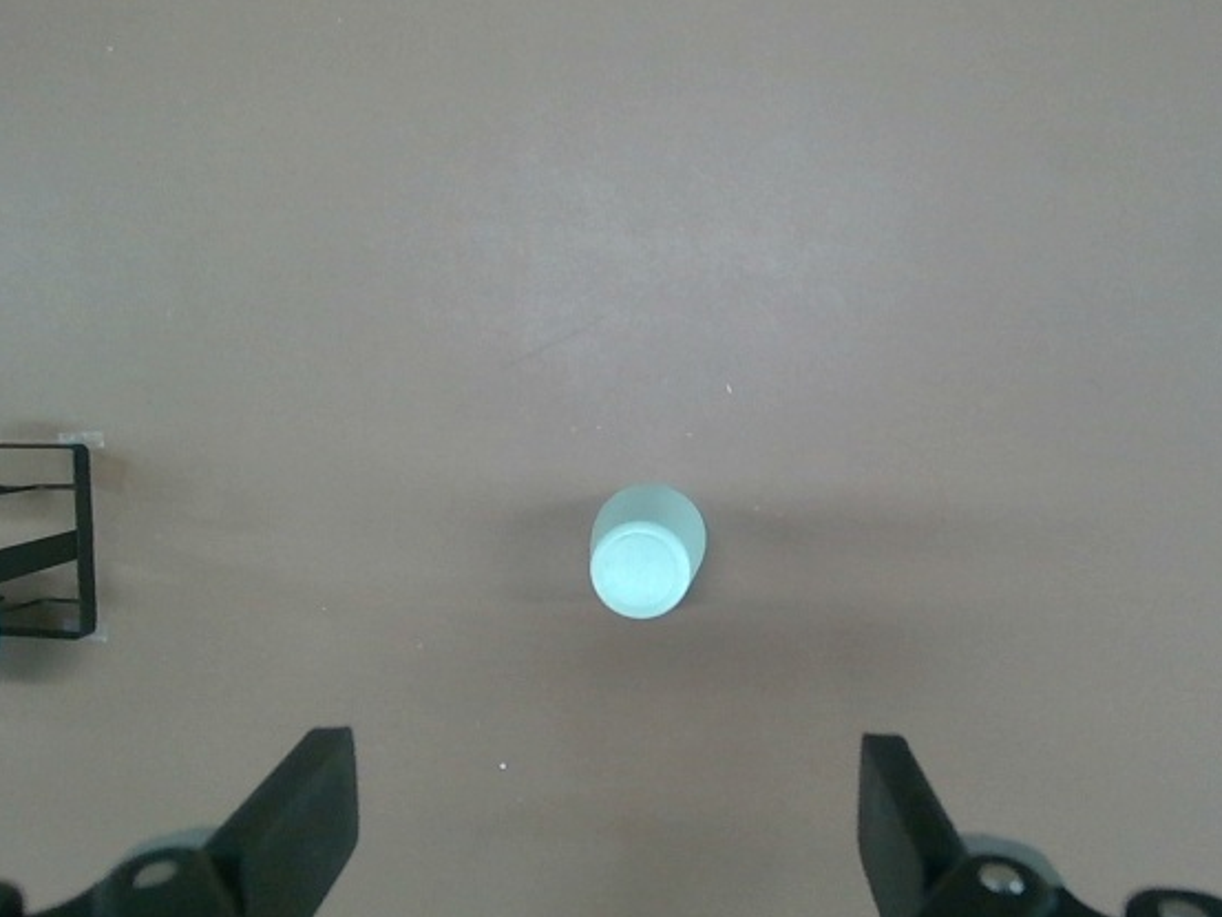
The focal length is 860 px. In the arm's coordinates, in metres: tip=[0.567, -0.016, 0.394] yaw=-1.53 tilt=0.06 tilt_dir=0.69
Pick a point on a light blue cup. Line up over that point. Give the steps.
Light blue cup: at (650, 529)
Spot straight below the gripper: (672, 496)
Gap right in the image ≈ -0.010 m
Gap up in the image ≈ -0.011 m
Image right, in the arm's axes = (cos(yaw), sin(yaw)) = (cos(-1.53), sin(-1.53)) = (0.041, -0.999)
Image up, in the arm's axes = (-sin(yaw), cos(yaw)) = (0.999, 0.041)
Move = gap right · image right + gap up · image up = -0.010 · (0.041, -0.999) + (-0.011) · (0.999, 0.041) = (-0.011, 0.010) m
Target = tip + move = (0.567, -0.016) + (-0.011, 0.010) = (0.556, -0.006) m
Length of the move = √((-0.011)² + 0.010²) = 0.015 m
Lined up before the move (within 0.02 m)? 0.015 < 0.02, so yes
